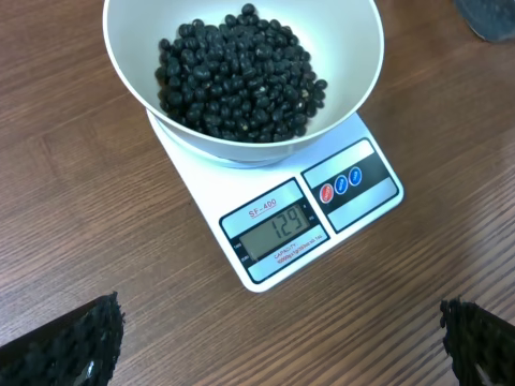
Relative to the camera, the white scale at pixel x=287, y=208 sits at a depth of 266 mm.
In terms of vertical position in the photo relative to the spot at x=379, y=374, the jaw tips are further up.
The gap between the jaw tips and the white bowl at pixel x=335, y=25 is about 232 mm.
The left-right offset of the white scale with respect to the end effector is 4 mm left.
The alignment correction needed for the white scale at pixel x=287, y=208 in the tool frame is 4 mm left and 55 mm down.
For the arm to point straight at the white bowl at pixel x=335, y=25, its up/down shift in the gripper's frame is 72 mm up.
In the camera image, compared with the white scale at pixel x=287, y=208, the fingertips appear lower.
